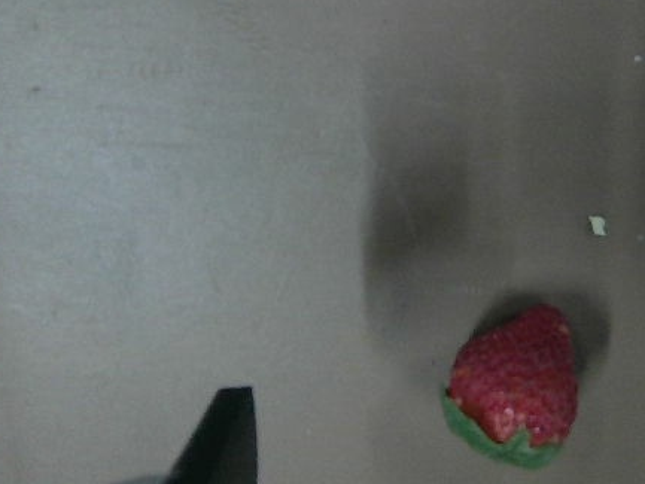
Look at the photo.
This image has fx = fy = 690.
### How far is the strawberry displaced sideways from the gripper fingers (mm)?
right 10

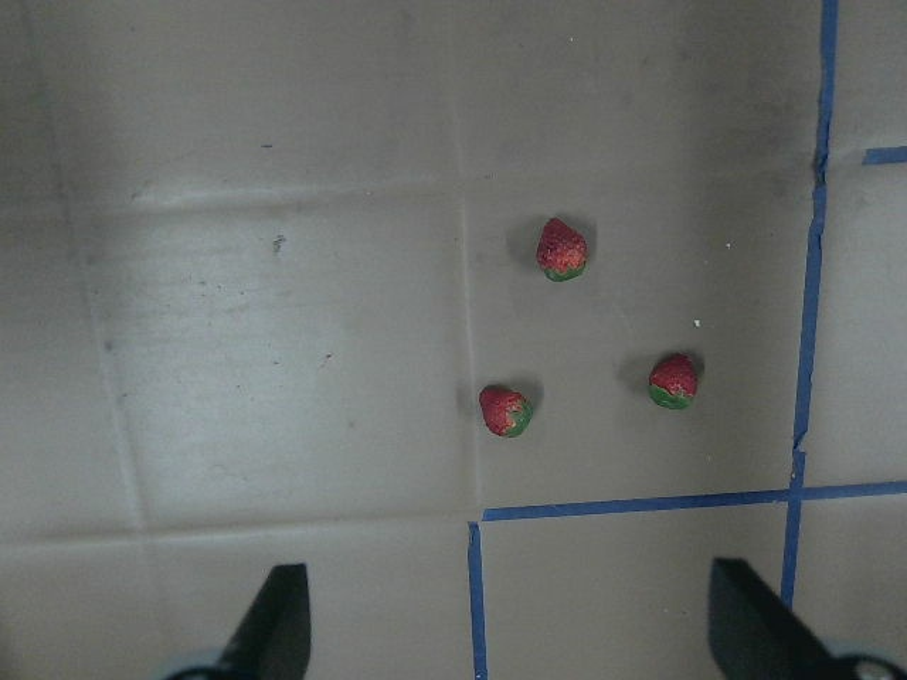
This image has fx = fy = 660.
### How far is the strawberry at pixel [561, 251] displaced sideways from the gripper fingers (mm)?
right 50

